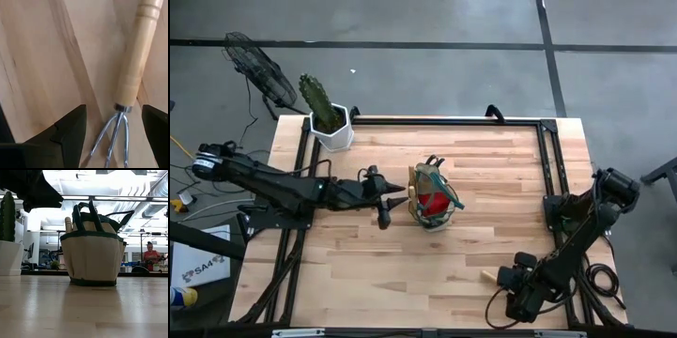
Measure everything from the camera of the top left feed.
Please tell me if, in the camera image, the end effector must shift up or down to be aimed at the wooden-handled metal rake at (x=135, y=60).
up
The wooden-handled metal rake at (x=135, y=60): left or right of the hand?
right
Give the along-axis distance from the fingertip plane to the wooden-handled metal rake at (x=135, y=60).
roughly 0.021 m
